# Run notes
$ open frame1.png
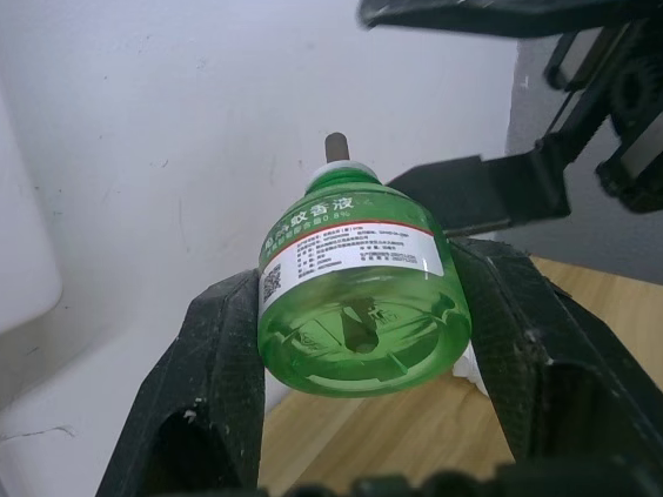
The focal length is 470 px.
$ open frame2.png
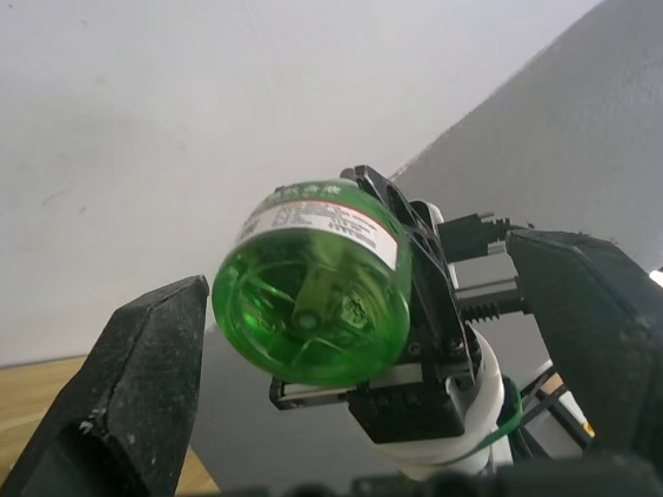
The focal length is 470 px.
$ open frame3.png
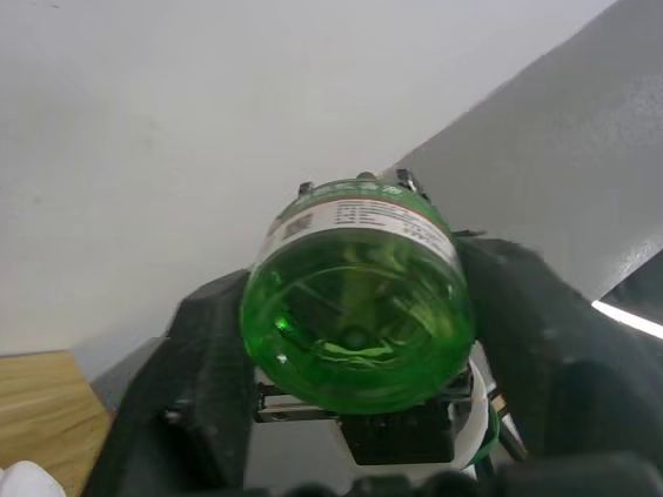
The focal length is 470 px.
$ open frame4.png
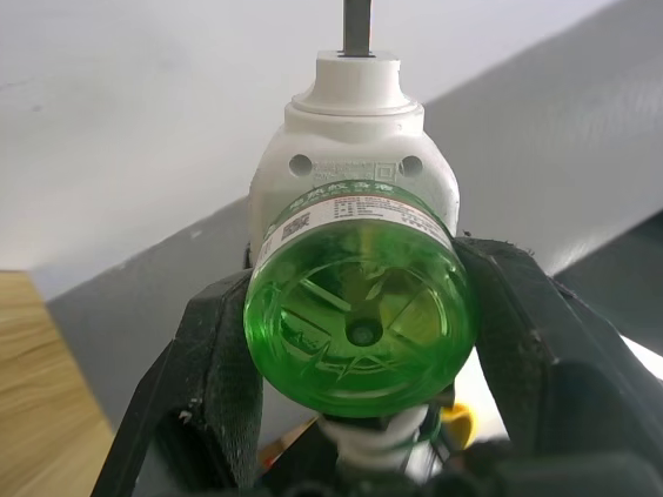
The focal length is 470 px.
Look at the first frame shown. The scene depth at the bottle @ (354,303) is 81 millimeters.
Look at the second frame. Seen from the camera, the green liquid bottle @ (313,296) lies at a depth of 100 millimeters.
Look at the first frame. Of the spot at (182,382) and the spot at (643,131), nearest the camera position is the spot at (182,382).
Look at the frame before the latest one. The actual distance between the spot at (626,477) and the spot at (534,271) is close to 38 millimeters.
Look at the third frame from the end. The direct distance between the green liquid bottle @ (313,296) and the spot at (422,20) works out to 432 millimeters.
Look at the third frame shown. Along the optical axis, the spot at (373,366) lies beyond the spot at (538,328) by 26 millimeters.
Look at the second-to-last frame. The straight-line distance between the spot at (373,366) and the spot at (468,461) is 116 millimeters.
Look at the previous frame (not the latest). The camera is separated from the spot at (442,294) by 88 millimeters.
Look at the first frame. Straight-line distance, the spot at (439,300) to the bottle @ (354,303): 15 millimeters.
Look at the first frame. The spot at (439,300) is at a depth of 82 millimeters.
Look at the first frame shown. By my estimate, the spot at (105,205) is 208 millimeters from the camera.
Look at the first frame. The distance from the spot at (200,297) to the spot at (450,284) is 46 millimeters.
